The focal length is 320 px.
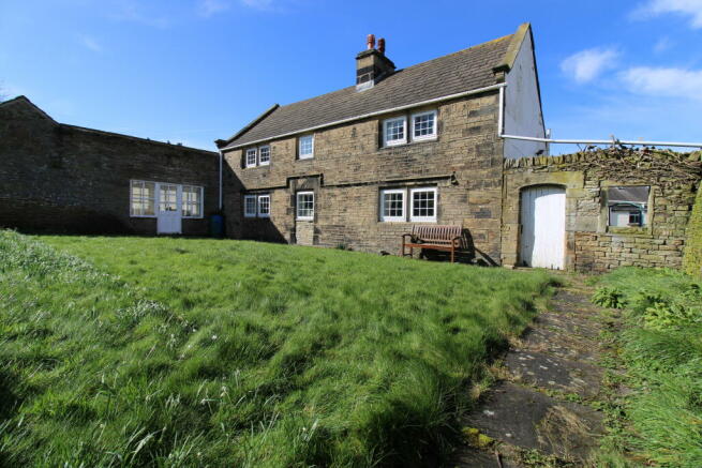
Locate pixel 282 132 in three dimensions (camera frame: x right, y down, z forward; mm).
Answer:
(-3454, -5127, 16031)

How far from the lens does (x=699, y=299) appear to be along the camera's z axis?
3.78 m

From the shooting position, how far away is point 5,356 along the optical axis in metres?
2.14

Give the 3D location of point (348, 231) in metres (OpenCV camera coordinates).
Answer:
(-0.09, -0.09, 13.02)

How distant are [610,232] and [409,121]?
22.9ft

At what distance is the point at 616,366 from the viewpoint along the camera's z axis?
296 centimetres

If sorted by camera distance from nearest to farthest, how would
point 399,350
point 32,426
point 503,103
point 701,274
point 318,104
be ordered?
point 32,426
point 399,350
point 701,274
point 503,103
point 318,104

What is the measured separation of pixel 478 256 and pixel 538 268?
1.64 metres

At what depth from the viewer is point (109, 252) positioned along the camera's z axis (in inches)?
291

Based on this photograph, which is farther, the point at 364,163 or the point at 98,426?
the point at 364,163

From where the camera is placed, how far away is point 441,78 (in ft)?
38.2

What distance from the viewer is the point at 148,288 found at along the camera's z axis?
424 centimetres

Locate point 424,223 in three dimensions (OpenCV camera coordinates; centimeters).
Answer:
(257, -37, 1105)

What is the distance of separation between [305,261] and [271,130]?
11.8 metres

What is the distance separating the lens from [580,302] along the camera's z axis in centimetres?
531

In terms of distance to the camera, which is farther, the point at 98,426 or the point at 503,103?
the point at 503,103

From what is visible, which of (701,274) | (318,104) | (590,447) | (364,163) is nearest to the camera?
(590,447)

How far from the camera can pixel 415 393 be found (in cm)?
213

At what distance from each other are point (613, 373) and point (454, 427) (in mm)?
1826

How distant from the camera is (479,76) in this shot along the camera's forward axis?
10.4 metres

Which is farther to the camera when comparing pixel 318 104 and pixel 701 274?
pixel 318 104

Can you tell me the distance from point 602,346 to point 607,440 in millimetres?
1903

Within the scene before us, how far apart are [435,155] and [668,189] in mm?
5835
